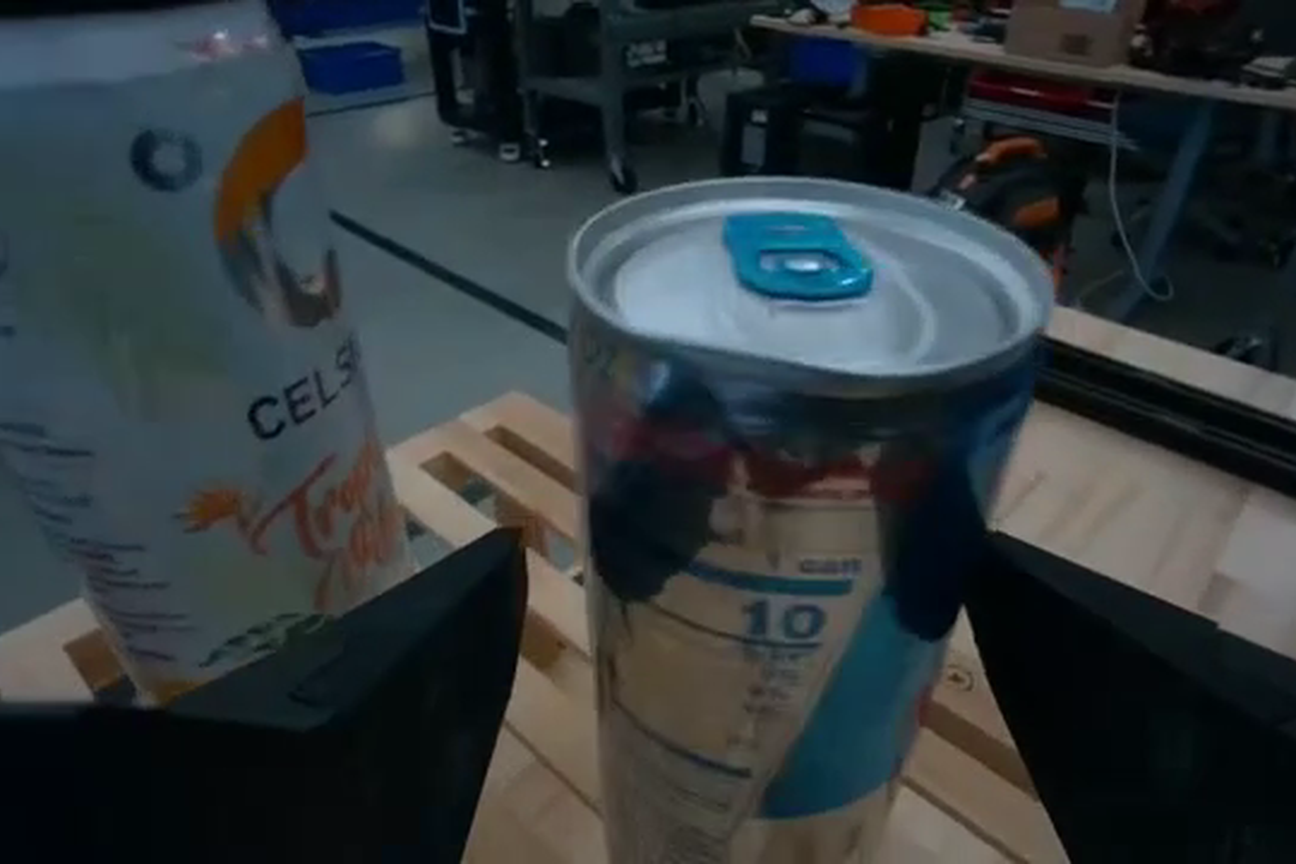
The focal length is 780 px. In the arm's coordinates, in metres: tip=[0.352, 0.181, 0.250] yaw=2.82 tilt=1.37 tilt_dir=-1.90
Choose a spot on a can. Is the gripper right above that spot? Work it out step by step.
Can: at (810, 313)
Where the gripper would land: (765, 575)
Offset right in the image ≈ -0.001 m
Offset up in the image ≈ -0.014 m, ignoring height (the point only appears above the landing spot because of the viewpoint)
Image right, in the arm's axes = (cos(yaw), sin(yaw)) = (cos(2.82), sin(2.82)) = (-0.949, 0.316)
Image up, in the arm's axes = (-sin(yaw), cos(yaw)) = (-0.316, -0.949)
Move = offset right × image right + offset up × image up = -0.001 × (-0.949, 0.316) + (-0.014) × (-0.316, -0.949) = (0.005, 0.013) m
New position = tip + move = (0.352, 0.181) + (0.005, 0.013) = (0.357, 0.194) m
Length of the move = √(0.005² + 0.013²) = 0.014 m
Lined up (within 0.02 m)? 0.014 < 0.02, so yes
